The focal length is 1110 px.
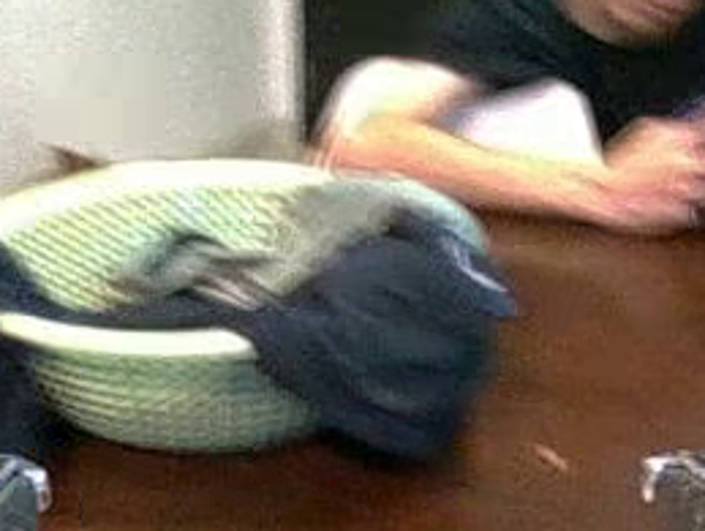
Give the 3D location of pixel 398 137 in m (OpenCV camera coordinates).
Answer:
(0.038, -0.107, 0.963)

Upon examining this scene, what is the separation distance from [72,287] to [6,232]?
0.182 feet

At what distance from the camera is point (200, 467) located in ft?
1.82

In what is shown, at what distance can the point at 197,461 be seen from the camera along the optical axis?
1.830ft

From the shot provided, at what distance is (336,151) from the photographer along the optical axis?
990 mm

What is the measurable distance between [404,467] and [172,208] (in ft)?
0.94

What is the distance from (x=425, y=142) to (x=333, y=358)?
1.606 feet

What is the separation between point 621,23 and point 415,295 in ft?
1.93

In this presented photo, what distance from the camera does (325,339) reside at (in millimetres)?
493

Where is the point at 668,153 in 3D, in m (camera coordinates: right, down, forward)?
(0.241, -0.084, 0.885)

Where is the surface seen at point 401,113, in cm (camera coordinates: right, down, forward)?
(4.2, -13.1, 99.2)

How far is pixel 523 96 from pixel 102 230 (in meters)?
0.49

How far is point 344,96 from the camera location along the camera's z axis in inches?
41.67

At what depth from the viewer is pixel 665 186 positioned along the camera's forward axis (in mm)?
886

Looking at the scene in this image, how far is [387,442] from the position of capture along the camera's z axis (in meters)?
0.52

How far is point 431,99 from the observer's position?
1045 mm

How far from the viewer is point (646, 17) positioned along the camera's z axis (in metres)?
1.00

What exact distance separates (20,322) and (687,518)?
444 mm
